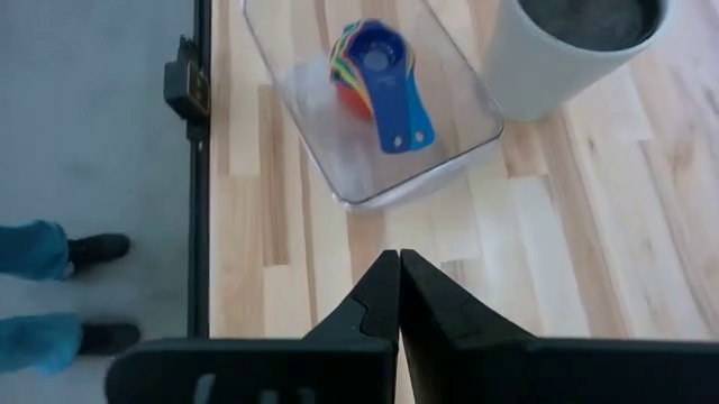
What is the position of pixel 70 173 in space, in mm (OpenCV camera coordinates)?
(-1044, -107, 1284)

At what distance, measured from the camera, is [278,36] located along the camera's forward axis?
0.441 metres

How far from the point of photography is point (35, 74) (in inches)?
54.83

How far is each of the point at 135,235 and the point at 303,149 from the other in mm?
1098

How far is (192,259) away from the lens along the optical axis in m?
0.362

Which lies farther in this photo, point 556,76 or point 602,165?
point 602,165

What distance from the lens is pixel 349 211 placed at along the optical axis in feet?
1.241

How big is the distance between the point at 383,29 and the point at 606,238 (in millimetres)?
307

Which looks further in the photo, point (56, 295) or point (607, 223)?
point (56, 295)

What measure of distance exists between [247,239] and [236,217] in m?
0.027

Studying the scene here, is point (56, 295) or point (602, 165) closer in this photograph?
point (602, 165)

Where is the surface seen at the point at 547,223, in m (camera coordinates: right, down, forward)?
(0.189, 0.021, 0.375)

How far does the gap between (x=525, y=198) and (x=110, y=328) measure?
4.138 ft

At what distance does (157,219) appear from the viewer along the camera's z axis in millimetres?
1238

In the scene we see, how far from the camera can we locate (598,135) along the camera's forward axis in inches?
15.93

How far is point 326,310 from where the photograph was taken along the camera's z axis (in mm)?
350

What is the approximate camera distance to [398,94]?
33.5 cm

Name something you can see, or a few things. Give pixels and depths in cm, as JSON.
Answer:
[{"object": "white pot", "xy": [574, 45], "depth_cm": 29.5}, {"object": "basket", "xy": [372, 178], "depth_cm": 38.8}]
